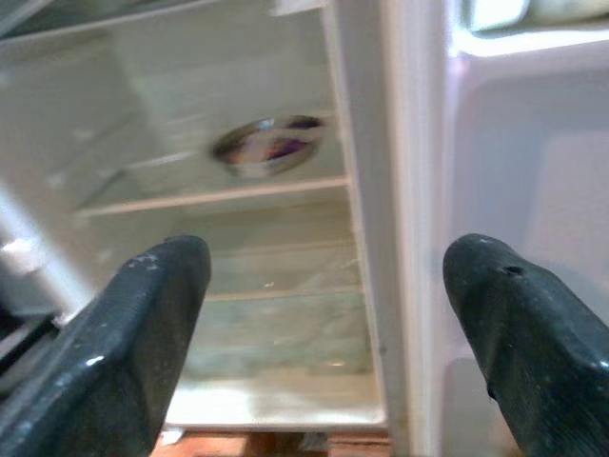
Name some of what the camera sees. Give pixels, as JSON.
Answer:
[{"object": "metal bowl", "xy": [269, 149]}]

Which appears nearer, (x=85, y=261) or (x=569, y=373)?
(x=569, y=373)

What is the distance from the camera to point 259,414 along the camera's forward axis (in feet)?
2.27

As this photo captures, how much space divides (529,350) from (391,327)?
1.112ft

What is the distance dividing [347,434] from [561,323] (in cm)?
66.1

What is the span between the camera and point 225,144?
589 millimetres

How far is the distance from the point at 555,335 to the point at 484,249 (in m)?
0.03

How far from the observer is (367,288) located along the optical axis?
37.4 centimetres

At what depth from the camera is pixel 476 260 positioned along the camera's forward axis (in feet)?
0.29

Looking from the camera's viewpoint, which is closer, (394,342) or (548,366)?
(548,366)

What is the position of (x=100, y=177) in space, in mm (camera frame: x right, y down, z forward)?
(-304, -72, 569)

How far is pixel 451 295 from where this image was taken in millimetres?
101

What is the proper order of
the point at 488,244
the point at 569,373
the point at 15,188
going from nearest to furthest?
the point at 569,373, the point at 488,244, the point at 15,188

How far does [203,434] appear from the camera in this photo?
0.69 metres

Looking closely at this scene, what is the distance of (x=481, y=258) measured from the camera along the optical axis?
0.286ft

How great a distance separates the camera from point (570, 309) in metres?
0.07

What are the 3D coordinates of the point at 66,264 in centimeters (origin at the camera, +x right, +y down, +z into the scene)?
(-32.8, 5.1, 52.6)

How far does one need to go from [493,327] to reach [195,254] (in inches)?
2.62
